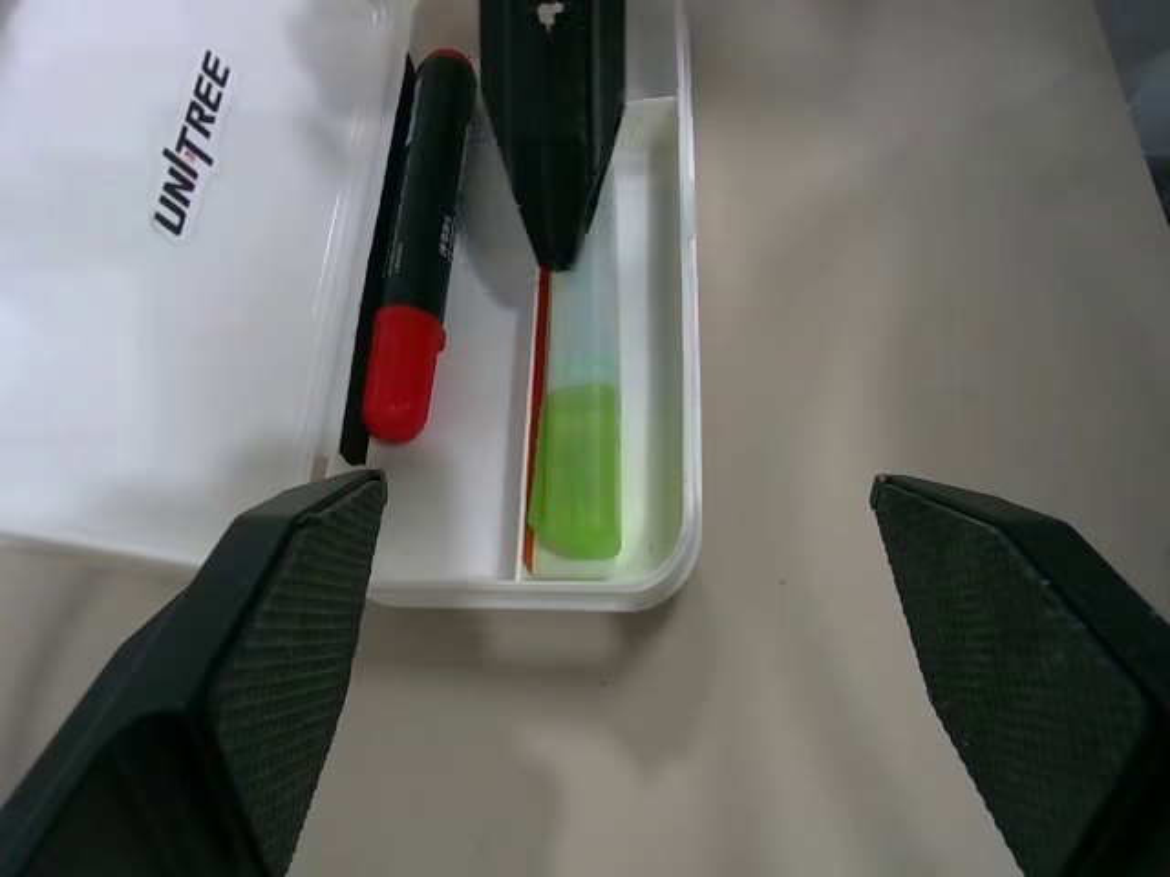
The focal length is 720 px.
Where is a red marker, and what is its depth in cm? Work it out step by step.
Pixel: (417, 240)
Edge pixels: (391, 242), (453, 253)
Size in pixels = sqrt((453 - 391)^2 + (253 - 242)^2) = 63 px
Actual size: about 1.4 cm
Distance from the camera = focal length * actual size / size in pixels = 720 * 1.4 / 63 = 16.0 cm
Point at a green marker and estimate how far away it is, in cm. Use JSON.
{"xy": [582, 444], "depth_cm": 15.0}
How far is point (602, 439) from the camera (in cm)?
15.1
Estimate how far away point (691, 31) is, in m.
0.22
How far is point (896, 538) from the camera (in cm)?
9.7
